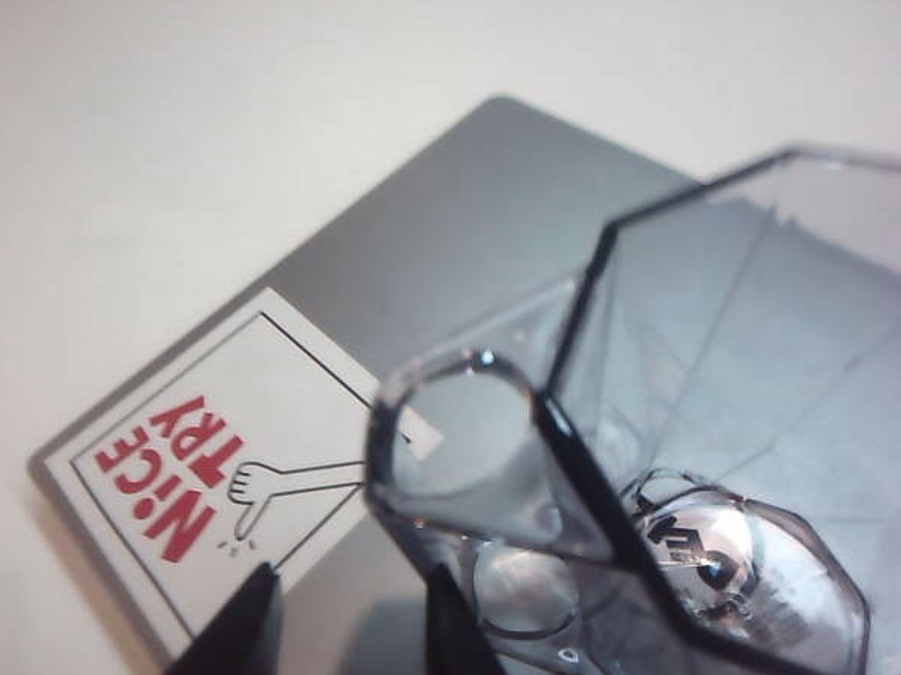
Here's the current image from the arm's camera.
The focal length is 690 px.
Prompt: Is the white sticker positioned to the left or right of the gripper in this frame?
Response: left

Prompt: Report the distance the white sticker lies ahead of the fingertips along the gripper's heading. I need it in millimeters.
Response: 92 mm

